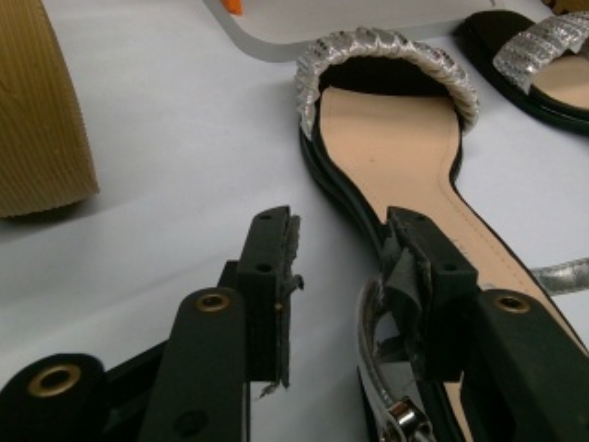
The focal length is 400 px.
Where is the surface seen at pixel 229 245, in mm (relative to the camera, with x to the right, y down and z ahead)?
(-25, 10, 156)

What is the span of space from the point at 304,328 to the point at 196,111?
0.115 metres

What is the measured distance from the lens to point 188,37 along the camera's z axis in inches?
8.78

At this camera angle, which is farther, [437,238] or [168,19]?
[168,19]

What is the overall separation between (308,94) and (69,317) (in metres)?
0.128

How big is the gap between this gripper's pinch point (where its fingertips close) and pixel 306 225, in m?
0.059

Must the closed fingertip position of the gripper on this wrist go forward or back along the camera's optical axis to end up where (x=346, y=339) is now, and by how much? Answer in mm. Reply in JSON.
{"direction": "forward", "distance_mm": 33}

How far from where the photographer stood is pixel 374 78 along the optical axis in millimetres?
206

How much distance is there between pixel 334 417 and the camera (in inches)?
5.10

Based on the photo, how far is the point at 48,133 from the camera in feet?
0.330

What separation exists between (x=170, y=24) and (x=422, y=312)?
21.8 cm

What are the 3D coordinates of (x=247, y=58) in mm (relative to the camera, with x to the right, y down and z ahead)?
(-26, -92, 225)

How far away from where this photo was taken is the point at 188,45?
0.720 feet

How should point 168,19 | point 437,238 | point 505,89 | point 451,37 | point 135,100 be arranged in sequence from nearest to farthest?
point 437,238, point 135,100, point 168,19, point 505,89, point 451,37

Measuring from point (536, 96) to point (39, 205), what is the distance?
27.7cm

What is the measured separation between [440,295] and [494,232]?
0.064m

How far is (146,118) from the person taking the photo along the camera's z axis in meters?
0.183

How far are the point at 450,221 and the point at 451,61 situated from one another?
0.094m

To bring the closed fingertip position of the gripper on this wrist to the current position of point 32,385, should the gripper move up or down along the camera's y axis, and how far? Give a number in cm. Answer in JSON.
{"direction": "down", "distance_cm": 1.7}

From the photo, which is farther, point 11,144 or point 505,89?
point 505,89

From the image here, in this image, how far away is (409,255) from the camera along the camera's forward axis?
88 mm

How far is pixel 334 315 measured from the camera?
0.150 m

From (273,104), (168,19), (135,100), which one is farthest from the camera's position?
(168,19)

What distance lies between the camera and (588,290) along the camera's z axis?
0.186 meters

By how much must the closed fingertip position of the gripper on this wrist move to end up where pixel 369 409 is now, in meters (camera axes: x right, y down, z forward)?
(0.011, 0.056, 0.018)

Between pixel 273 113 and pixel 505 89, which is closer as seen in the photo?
pixel 273 113

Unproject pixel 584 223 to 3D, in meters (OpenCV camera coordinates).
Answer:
(0.159, 0.002, 0.213)
